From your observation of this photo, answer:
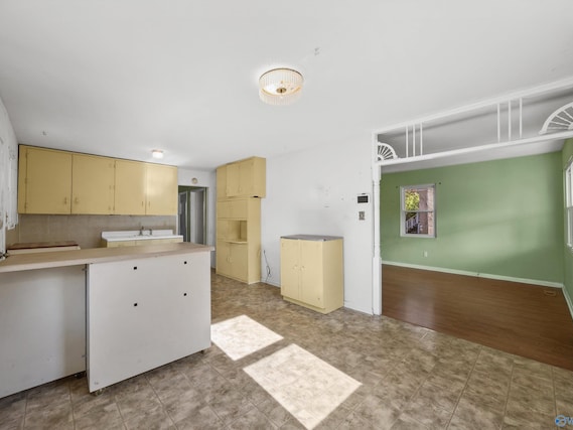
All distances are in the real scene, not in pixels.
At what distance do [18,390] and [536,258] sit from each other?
7795mm

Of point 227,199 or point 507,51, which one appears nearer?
point 507,51

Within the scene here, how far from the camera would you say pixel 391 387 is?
2070mm

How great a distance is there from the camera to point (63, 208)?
4265mm

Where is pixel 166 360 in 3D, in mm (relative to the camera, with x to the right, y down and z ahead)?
(-1079, 1294, 2199)

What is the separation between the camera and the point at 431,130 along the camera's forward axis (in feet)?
11.8

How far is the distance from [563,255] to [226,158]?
6.63m

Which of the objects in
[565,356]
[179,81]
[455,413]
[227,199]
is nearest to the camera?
[455,413]

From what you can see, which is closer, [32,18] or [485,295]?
[32,18]

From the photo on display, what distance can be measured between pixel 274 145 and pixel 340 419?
366 centimetres

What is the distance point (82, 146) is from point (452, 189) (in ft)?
25.4

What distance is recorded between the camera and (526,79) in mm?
2339

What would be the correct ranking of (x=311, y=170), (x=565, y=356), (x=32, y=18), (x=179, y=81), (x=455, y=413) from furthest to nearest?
1. (x=311, y=170)
2. (x=565, y=356)
3. (x=179, y=81)
4. (x=455, y=413)
5. (x=32, y=18)

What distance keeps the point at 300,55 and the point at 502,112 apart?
2.60 m

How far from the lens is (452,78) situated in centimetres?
227

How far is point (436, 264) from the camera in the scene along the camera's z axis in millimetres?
6540

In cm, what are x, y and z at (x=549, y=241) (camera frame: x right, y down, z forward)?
(504, 50, 514)

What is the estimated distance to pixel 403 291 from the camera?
4775 mm

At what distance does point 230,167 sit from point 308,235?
95.7 inches

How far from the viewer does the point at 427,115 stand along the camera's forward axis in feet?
10.1

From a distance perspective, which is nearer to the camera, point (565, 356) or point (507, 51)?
point (507, 51)

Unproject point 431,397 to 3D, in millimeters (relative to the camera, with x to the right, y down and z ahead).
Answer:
(1087, 1378, 1971)

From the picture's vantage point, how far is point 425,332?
3078 mm
